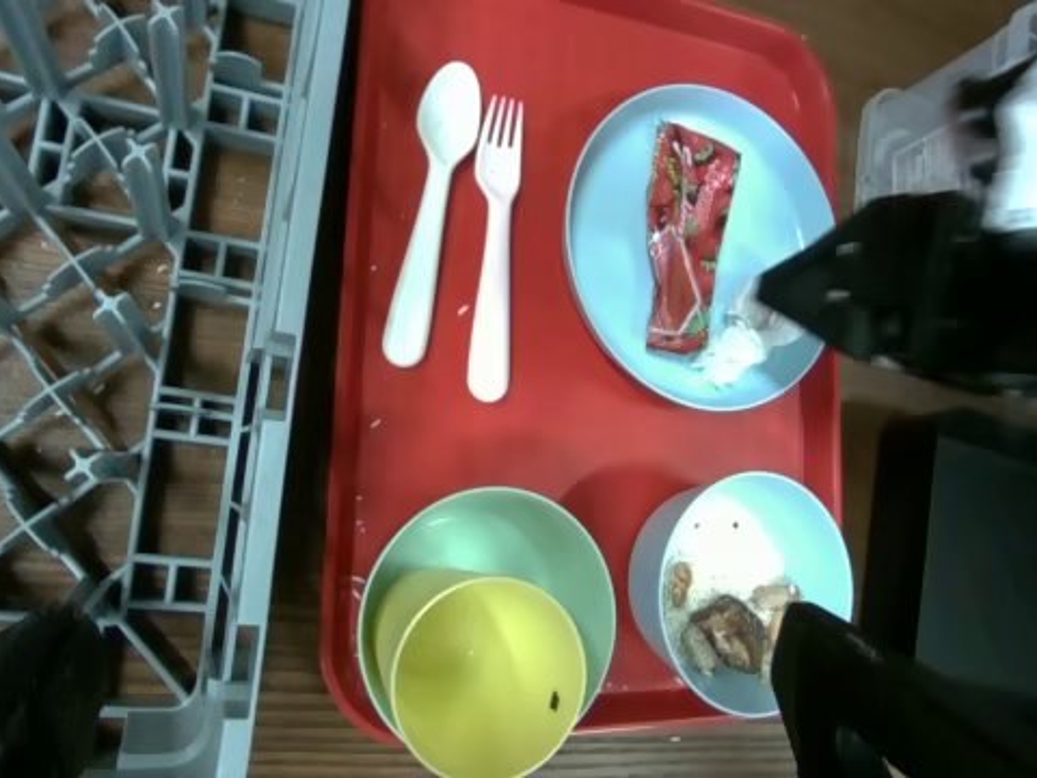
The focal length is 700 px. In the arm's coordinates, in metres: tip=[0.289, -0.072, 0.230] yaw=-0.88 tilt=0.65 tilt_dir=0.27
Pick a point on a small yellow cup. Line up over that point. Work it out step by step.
Small yellow cup: at (478, 645)
Where the gripper would land: (281, 526)
Gap right in the picture ≈ 0.090 m
Gap up in the picture ≈ -0.054 m
Picture right, in the arm's axes = (cos(yaw), sin(yaw)) = (cos(-0.88), sin(-0.88)) = (0.637, -0.771)
Picture up, in the arm's axes = (-sin(yaw), cos(yaw)) = (0.771, 0.637)
Move = gap right × picture right + gap up × picture up = 0.090 × (0.637, -0.771) + (-0.054) × (0.771, 0.637) = (0.016, -0.104) m
Goal = tip + move = (0.289, -0.072) + (0.016, -0.104) = (0.305, -0.176) m
Length of the move = √(0.016² + (-0.104)²) = 0.105 m
Lined up before moving (within 0.02 m)? 0.105 ≥ 0.02, so no
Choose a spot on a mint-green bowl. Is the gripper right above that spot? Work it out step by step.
Mint-green bowl: at (493, 530)
Where the gripper would land: (281, 526)
Gap right in the picture ≈ 0.101 m
Gap up in the picture ≈ -0.002 m
Picture right, in the arm's axes = (cos(yaw), sin(yaw)) = (cos(-0.88), sin(-0.88)) = (0.637, -0.771)
Picture up, in the arm's axes = (-sin(yaw), cos(yaw)) = (0.771, 0.637)
Move = gap right × picture right + gap up × picture up = 0.101 × (0.637, -0.771) + (-0.002) × (0.771, 0.637) = (0.063, -0.079) m
Goal = tip + move = (0.289, -0.072) + (0.063, -0.079) = (0.352, -0.151) m
Length of the move = √(0.063² + (-0.079)²) = 0.101 m
Lined up (within 0.02 m)? 0.101 ≥ 0.02, so no
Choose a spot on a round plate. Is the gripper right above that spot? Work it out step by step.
Round plate: at (780, 212)
Where the gripper would land: (281, 526)
Gap right in the picture ≈ 0.289 m
Gap up in the picture ≈ 0.186 m
Picture right, in the arm's axes = (cos(yaw), sin(yaw)) = (cos(-0.88), sin(-0.88)) = (0.637, -0.771)
Picture up, in the arm's axes = (-sin(yaw), cos(yaw)) = (0.771, 0.637)
Move = gap right × picture right + gap up × picture up = 0.289 × (0.637, -0.771) + 0.186 × (0.771, 0.637) = (0.327, -0.104) m
Goal = tip + move = (0.289, -0.072) + (0.327, -0.104) = (0.616, -0.176) m
Length of the move = √(0.327² + (-0.104)²) = 0.343 m
Lined up (within 0.02 m)? 0.343 ≥ 0.02, so no
